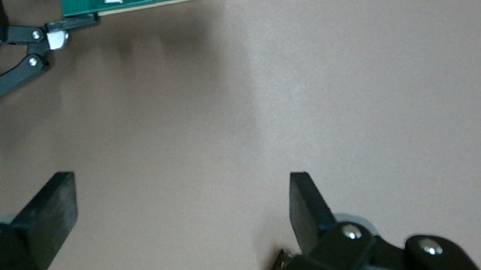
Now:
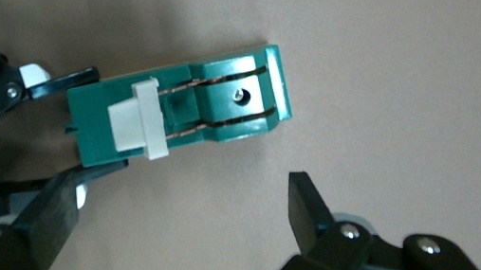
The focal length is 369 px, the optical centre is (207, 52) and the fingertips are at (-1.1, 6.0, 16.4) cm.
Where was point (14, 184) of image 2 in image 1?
[14, 25]
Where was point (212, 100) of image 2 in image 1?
out of view
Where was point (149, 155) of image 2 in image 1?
out of view
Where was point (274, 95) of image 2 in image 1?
out of view
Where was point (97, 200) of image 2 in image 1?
[76, 55]
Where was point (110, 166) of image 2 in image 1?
[83, 18]
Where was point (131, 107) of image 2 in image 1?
out of view
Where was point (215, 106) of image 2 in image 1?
out of view
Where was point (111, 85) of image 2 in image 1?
out of view
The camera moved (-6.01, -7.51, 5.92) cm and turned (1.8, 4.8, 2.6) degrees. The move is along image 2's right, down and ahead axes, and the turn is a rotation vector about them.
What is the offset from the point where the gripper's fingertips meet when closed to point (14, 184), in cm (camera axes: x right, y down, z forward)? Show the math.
Match in image 1: (14, 25)
Lens distortion: small
Without the rotation = (14, 25) rotated by (-1.8, -4.8, -2.6) degrees = (-28, 46)
Shift in y = 46 − 184 = -138 px
Pixels from centre = 46 − 52 = -6 px
Depth = (focal length × move down − pixels from centre × move ahead) / shift = (369 × (-7.51) − (-6) × 5.92) / (-138) = (-2771.19 − (-35.52)) / (-138) = -2735.67 / (-138) = 19.8 cm
Right of the camera ≈ -10.5 cm
Down from the camera ≈ 7.2 cm
From the fingertips = (right, down, depth) − fingertips = (-10.5, 7.2, 19.8) − (-1.1, 6.0, 16.4) = (-9.4, 1.2, 3.4) cm
Between the fingers? no
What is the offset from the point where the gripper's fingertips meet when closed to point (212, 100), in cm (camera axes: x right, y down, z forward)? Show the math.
Match in image 1: out of view, so can't triangulate
Depth ≈ 18.4 cm
Right of the camera = (x − centre x) × depth / focal length = (212 − 207) × 18.4 / 369 = 0.2 cm
Down from the camera = (y − centre y) × depth / focal length = (100 − 52) × 18.4 / 369 = 2.4 cm
From the fingertips = (right, down, depth) − fingertips = (0.2, 2.4, 18.4) − (-1.1, 6.0, 16.4) = (1.3, -3.6, 2.0) cm
Between the fingers? no
